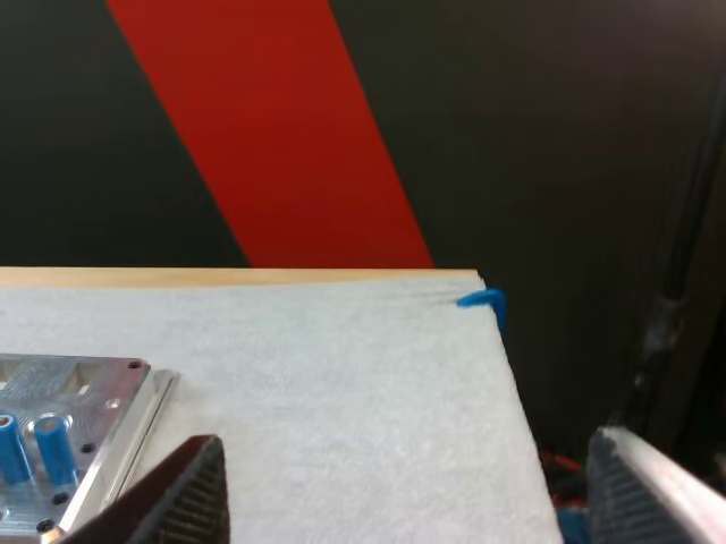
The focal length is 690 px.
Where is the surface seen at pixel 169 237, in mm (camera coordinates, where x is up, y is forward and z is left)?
(73, 1108, 323)

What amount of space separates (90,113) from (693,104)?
0.87 metres

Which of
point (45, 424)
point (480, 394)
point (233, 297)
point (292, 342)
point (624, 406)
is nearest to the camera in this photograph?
point (45, 424)

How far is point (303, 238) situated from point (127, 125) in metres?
0.31

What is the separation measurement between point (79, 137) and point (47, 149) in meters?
0.06

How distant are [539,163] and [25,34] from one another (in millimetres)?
751

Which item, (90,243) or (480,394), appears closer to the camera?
(480,394)

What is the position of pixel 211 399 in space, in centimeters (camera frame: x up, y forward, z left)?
(-10.5, 62.4, 14.4)

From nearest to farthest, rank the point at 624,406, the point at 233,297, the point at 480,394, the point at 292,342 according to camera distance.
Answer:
the point at 480,394 < the point at 292,342 < the point at 233,297 < the point at 624,406

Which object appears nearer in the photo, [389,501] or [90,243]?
[389,501]

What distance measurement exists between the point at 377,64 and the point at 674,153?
0.47 metres

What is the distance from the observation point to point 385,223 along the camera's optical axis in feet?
3.62

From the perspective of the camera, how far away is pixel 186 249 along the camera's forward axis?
1.12 meters

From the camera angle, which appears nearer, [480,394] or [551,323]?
[480,394]

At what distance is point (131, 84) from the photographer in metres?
0.98

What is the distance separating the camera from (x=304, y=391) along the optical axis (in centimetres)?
63.6

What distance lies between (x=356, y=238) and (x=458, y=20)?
361 mm

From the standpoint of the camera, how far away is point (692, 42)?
3.162 ft

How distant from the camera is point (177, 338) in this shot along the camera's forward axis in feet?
2.31

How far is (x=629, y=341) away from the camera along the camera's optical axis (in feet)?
4.06

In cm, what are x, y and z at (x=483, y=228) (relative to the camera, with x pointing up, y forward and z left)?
(8.8, 111.2, -18.1)

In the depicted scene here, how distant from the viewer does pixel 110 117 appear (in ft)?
3.30

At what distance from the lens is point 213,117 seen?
1009mm
